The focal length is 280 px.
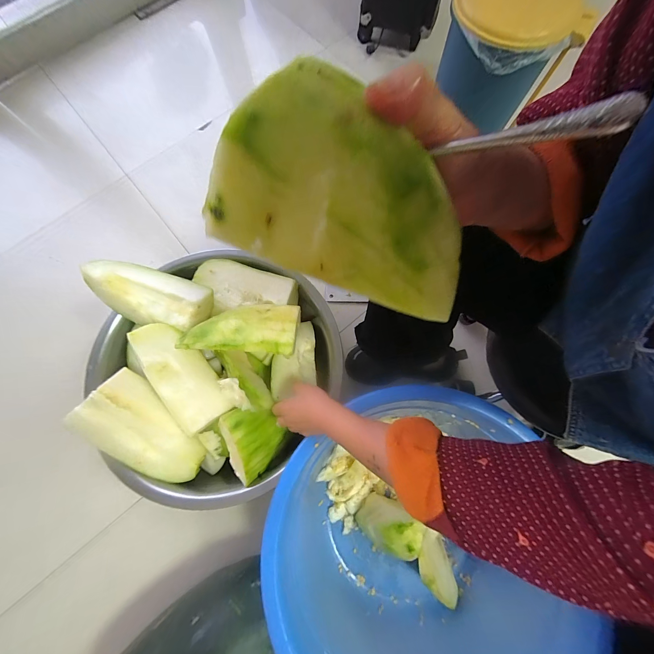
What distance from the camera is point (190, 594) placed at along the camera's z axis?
0.505m

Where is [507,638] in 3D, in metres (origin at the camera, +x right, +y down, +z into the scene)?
(0.306, 0.529, 0.481)

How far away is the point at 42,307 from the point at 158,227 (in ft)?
1.318

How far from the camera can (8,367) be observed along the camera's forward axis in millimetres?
794

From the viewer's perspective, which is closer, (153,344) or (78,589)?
(153,344)

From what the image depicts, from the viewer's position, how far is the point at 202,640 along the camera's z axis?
43.1cm

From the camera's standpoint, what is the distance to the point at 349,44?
97.0 cm

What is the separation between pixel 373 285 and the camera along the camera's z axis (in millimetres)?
142

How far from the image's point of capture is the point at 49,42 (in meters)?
0.955

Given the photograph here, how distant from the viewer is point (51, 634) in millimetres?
620

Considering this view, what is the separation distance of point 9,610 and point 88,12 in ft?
5.483

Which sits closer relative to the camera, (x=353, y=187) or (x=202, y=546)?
(x=353, y=187)

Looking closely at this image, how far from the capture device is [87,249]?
0.858 metres

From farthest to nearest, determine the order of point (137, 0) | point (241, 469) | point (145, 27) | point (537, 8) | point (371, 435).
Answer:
point (145, 27)
point (137, 0)
point (537, 8)
point (241, 469)
point (371, 435)

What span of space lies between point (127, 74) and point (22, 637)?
1840 millimetres

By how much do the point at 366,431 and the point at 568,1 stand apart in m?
1.131

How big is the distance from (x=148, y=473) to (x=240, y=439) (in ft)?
0.623

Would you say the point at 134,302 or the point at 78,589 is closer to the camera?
the point at 134,302

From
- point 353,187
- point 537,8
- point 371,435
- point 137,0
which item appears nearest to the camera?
point 353,187

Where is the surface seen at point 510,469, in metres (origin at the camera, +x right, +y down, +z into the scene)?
(0.143, 0.111, 0.221)

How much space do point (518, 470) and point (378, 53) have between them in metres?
1.245

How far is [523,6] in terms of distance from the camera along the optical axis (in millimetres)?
657

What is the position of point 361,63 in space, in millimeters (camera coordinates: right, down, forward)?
(116, -875, 943)
